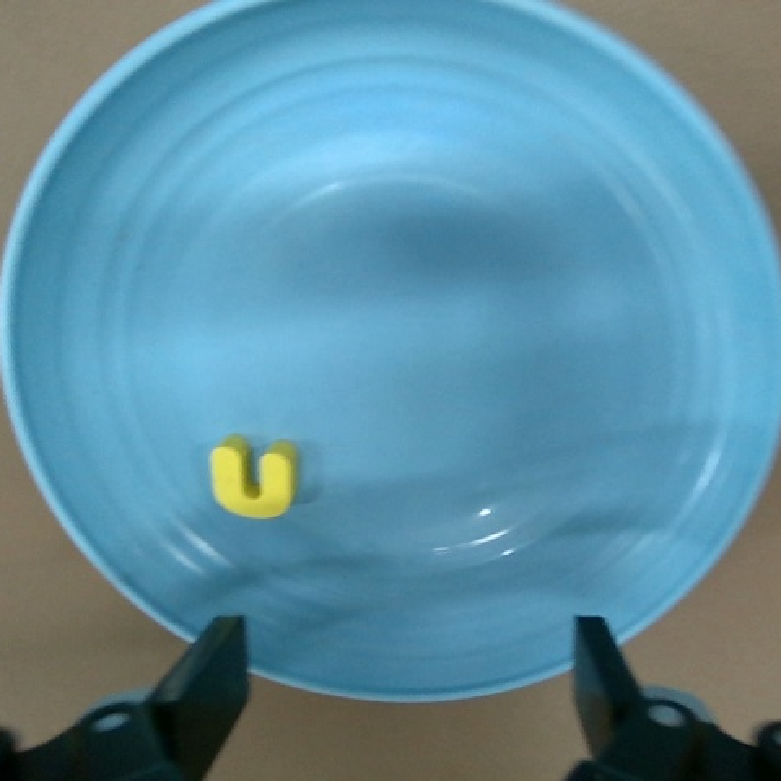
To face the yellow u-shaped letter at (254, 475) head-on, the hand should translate 0.048 metres left and 0.037 metres up.
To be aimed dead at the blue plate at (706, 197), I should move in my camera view up.
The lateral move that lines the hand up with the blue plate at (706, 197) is 0.070 metres right.
